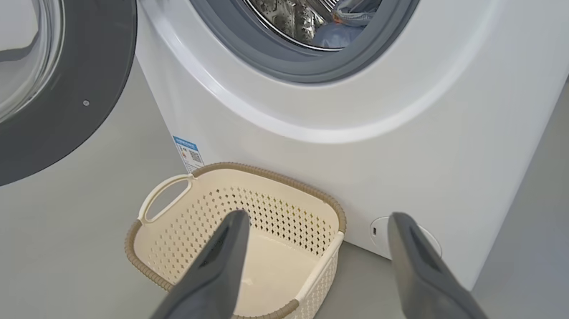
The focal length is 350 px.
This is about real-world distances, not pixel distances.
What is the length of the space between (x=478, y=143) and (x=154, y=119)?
0.870 meters

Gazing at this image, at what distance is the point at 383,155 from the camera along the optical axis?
16.43 inches

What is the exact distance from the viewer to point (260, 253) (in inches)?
24.19

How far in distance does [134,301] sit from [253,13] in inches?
18.88

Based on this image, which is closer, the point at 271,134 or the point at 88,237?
the point at 271,134

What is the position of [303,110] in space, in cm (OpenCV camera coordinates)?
(2.6, -6.6, 47.3)

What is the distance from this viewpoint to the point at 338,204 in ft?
1.622

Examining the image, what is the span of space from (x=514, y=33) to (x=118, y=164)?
32.66 inches

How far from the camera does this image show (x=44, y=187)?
827 millimetres

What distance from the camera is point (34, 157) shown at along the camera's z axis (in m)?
0.479

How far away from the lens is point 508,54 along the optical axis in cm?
27.3

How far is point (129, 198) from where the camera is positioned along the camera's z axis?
76.3 centimetres

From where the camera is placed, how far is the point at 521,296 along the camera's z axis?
0.483m

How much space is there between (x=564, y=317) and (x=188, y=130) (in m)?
0.646

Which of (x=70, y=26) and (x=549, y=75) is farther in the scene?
(x=70, y=26)

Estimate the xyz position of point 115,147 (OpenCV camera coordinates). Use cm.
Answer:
(-42.8, -3.0, 92.1)

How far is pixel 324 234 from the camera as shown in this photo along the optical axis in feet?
1.763

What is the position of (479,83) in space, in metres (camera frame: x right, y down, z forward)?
(0.172, -0.067, 0.301)

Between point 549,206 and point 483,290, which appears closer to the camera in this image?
point 483,290

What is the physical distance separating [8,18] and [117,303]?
421 millimetres

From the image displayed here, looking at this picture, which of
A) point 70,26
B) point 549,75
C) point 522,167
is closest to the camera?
point 549,75

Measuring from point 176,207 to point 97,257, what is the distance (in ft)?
0.676

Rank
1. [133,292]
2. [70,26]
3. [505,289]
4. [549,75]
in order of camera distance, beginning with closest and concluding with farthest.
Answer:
[549,75], [70,26], [505,289], [133,292]
